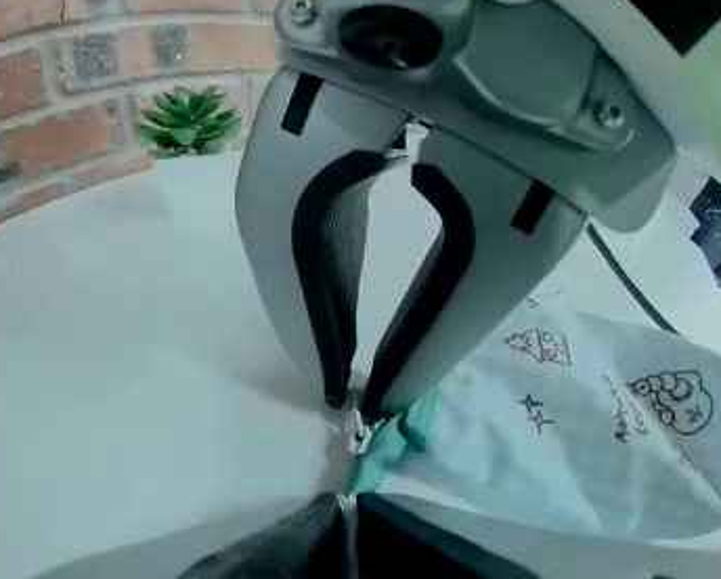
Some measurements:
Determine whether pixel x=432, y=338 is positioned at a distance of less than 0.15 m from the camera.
Yes
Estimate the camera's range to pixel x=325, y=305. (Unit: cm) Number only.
11.6
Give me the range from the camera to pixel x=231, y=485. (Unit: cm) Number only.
9.5
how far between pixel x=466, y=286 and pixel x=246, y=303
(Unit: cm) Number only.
11.4
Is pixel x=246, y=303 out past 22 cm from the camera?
No
